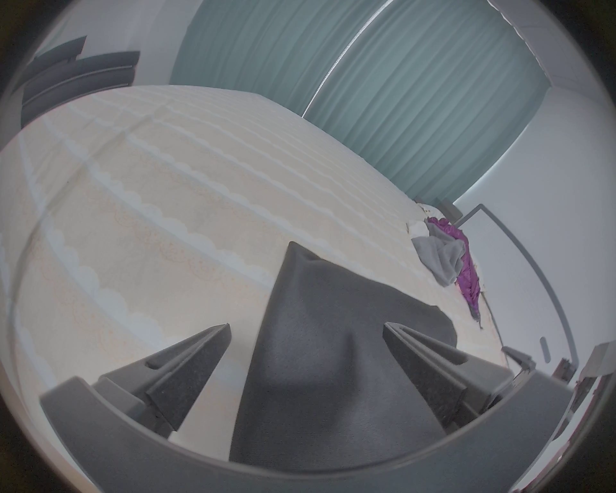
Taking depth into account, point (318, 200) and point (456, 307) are 19 in apart.
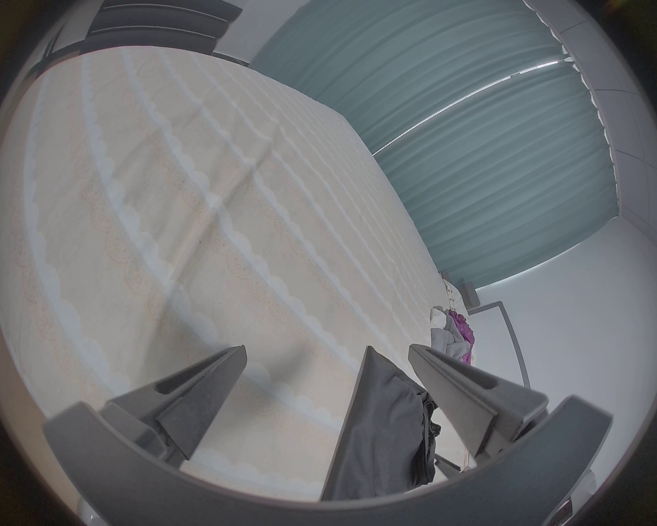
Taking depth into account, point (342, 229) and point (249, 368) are 10 in apart.
